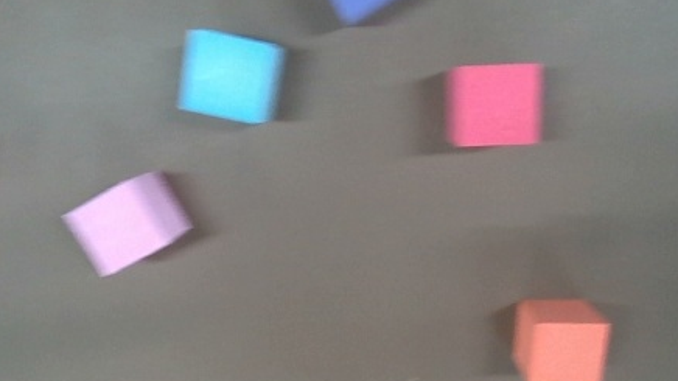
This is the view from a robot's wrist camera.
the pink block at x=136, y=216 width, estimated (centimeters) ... 6.1
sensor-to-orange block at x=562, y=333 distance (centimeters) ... 50.4
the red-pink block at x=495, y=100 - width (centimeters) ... 7.0
